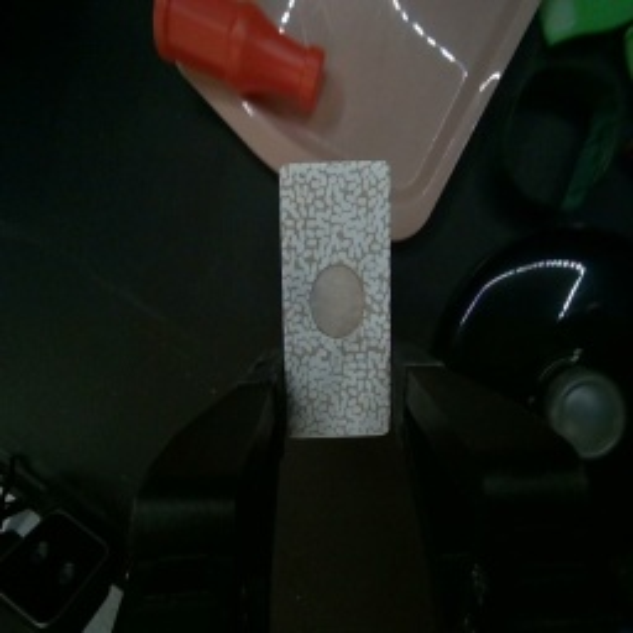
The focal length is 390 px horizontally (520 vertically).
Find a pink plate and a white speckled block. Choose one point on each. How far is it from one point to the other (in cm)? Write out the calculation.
Pink plate: at (441, 119), depth ≈ 17.6 cm
White speckled block: at (335, 293), depth ≈ 12.2 cm
Difference across the image ≈ 8.0 cm
Depth difference = 17.6 − 12.2 = 5.4 cm
Straight-line distance = √(difference across the image² + depth difference²) = √(8.0² + 5.4²) = 9.7 cm
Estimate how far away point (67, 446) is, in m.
0.237
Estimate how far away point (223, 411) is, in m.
0.097
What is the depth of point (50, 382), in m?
0.240
